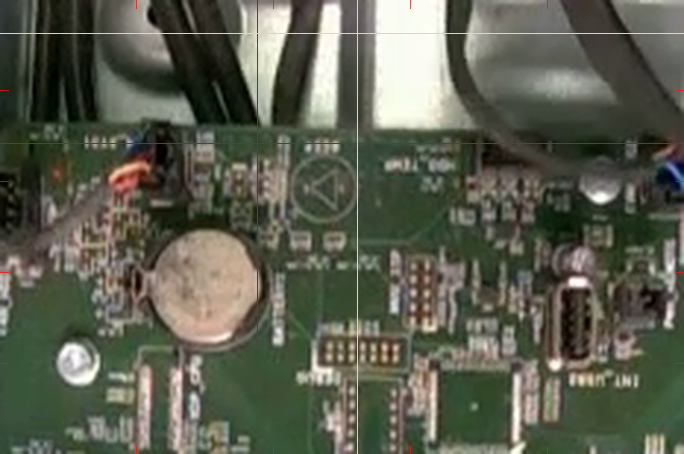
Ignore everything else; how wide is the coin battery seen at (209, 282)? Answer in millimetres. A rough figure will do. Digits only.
22
